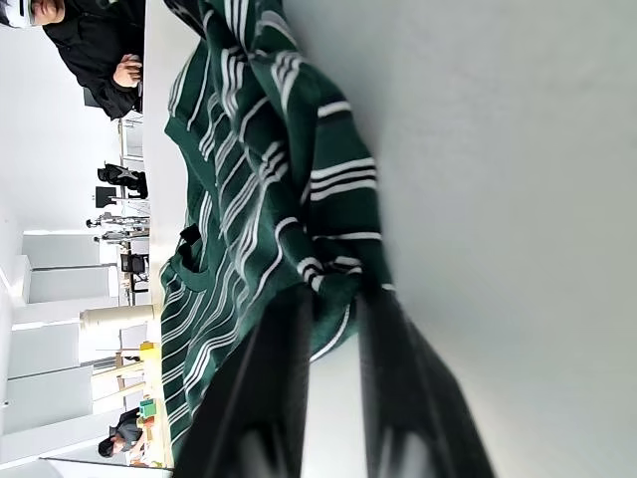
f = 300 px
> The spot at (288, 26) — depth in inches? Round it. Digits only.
5
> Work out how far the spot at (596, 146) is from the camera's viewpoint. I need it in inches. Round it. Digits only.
2
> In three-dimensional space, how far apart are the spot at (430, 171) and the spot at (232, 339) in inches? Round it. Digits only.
6
